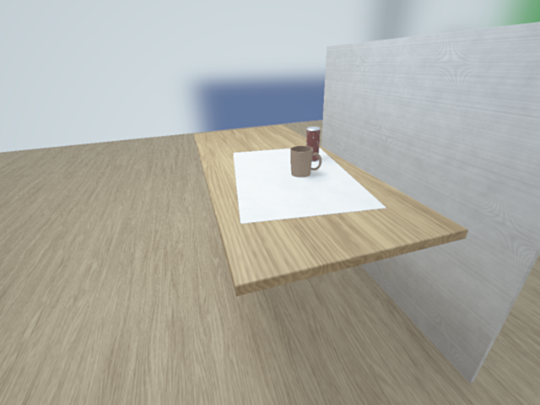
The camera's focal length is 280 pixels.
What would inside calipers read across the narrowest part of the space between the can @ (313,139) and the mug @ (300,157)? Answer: 10 centimetres.
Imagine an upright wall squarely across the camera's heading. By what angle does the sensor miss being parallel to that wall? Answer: 27 degrees.
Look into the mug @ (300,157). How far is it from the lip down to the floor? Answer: 9 centimetres.
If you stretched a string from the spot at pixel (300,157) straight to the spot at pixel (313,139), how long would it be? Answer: 18 centimetres.
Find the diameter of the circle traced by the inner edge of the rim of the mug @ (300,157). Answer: 7 centimetres.
